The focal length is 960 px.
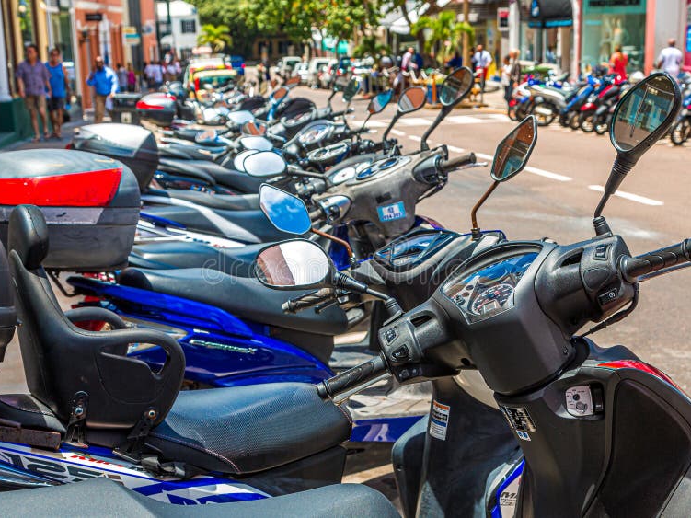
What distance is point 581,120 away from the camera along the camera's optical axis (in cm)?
1893

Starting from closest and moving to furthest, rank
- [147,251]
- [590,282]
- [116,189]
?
[590,282] < [116,189] < [147,251]

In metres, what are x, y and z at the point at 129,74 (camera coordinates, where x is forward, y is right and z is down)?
(33.15, -7.48, -6.37)

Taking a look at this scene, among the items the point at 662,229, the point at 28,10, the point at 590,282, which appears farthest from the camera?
the point at 28,10

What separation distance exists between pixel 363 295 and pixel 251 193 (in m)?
5.10

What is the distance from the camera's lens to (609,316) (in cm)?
179

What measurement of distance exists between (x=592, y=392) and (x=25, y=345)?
5.20 feet

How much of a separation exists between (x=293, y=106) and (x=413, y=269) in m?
6.90

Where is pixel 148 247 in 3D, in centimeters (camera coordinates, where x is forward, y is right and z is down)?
(461, -95, -5)

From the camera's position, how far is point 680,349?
541cm

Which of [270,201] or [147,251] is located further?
[147,251]

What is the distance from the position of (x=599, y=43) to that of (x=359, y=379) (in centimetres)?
3077

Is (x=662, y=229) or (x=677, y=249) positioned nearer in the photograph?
(x=677, y=249)

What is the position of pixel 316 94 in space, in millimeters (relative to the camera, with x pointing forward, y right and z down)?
(41963, -1289, -7208)

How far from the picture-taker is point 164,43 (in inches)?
3107

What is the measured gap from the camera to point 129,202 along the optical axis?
3.68 m

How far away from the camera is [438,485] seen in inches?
97.1

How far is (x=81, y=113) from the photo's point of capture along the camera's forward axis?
2691cm

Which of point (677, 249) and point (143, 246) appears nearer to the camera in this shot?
point (677, 249)

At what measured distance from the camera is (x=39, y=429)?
244cm

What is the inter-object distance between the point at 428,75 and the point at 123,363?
29857mm

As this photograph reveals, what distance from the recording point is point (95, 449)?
2.53m

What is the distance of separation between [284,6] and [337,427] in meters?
49.6
